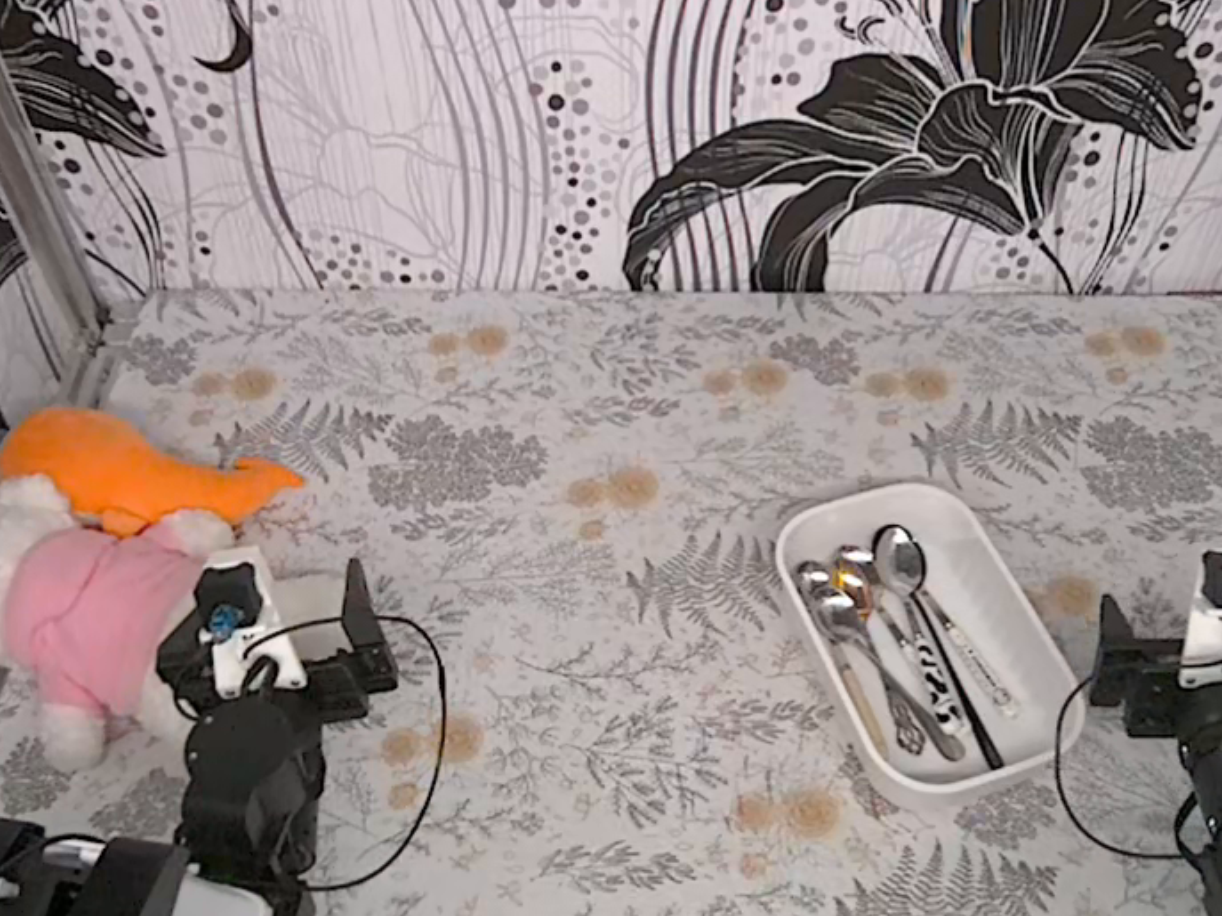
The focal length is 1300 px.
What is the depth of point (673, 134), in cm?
113.7
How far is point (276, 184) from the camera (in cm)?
116.5
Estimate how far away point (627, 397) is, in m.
1.17
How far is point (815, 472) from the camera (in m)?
1.11
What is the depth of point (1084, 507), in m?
1.10
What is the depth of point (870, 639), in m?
1.00
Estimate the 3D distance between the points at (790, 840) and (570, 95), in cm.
62.5
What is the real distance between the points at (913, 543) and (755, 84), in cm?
40.6
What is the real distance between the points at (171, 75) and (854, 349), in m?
0.64
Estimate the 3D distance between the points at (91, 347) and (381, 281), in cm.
29.0
